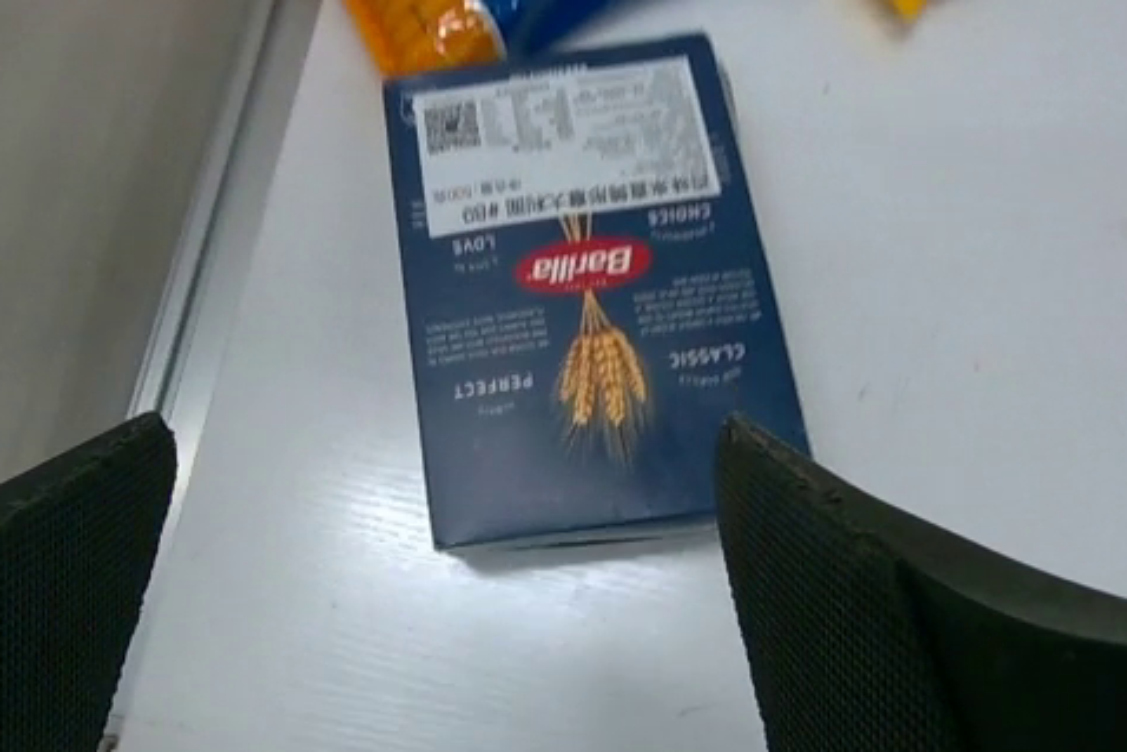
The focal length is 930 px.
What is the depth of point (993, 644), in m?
0.062
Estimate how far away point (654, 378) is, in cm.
33.5
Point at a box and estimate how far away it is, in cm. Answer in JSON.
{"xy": [592, 309], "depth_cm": 34.4}
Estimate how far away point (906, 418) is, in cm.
39.3
